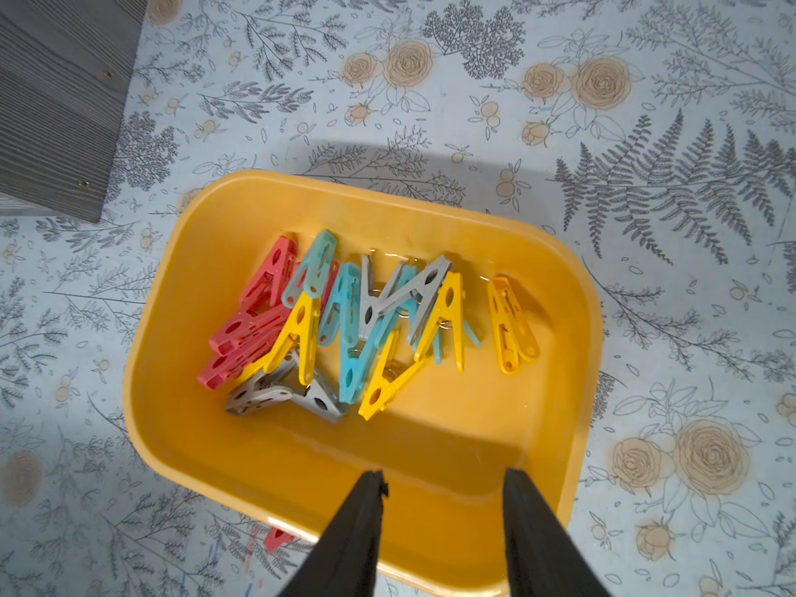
Question: Comparing the yellow clothespin seen at <515, 341> with the red clothespin seen at <273, 276>, which one lies closer to the fingertips of the gripper?
(a) the red clothespin (b) the yellow clothespin
Answer: b

Question: Compared with the centre-frame yellow-orange plastic tub seen at <279, 463>, is the yellow clothespin seen at <515, 341> on the right or the left in the picture?
(a) right (b) left
Answer: a

Question: To place the yellow clothespin seen at <515, 341> at the centre-frame yellow-orange plastic tub seen at <279, 463>, would a person move it down or up in the picture?
(a) up (b) down
Answer: b

